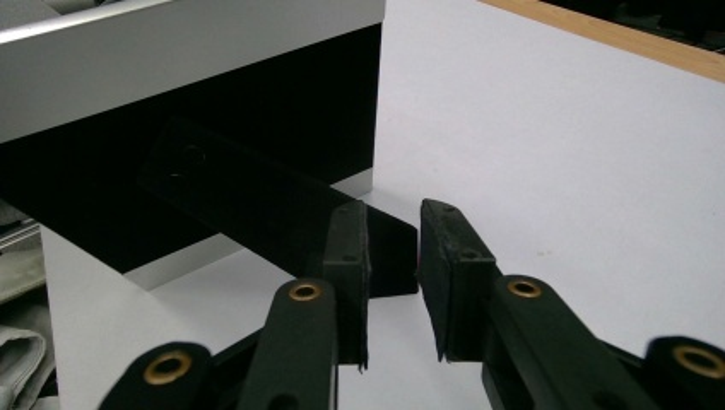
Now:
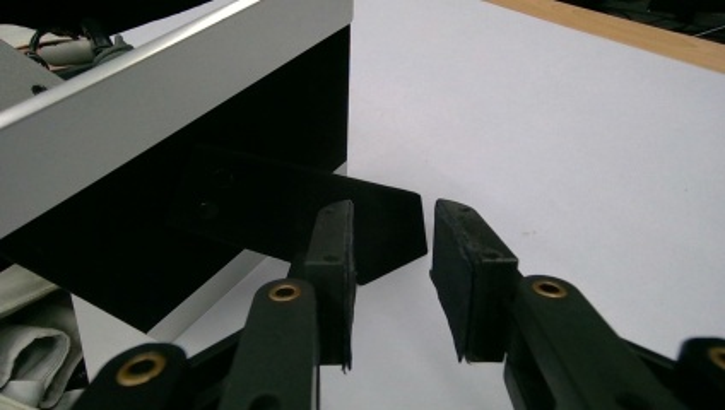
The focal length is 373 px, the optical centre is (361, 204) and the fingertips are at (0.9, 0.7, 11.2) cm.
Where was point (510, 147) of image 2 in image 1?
[524, 160]
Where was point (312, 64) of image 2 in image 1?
[326, 57]
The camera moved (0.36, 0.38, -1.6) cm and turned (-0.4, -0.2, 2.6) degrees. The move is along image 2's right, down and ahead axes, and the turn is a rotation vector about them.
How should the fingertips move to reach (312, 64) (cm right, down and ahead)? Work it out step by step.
Same point in image 1: (326, 57)
Lens distortion: small
Without the rotation = (326, 57) rotated by (0.4, 0.2, -2.6) degrees = (321, 56)
Disparity in x = 321 - 312 = 9 px, too small to triangulate
Depth by eye ≈ 17.6 cm
Right of the camera = (x - centre x) * depth / focal length = (312 - 361) * 17.6 / 373 = -2.3 cm
Down from the camera = (y - centre y) * depth / focal length = (64 - 204) * 17.6 / 373 = -6.6 cm
Offset = (right, down, depth) - fingertips = (-2.3, -6.6, 17.6) - (0.9, 0.7, 11.2) = (-3.2, -7.3, 6.4) cm
If I closed now, would that point be between the fingertips? no
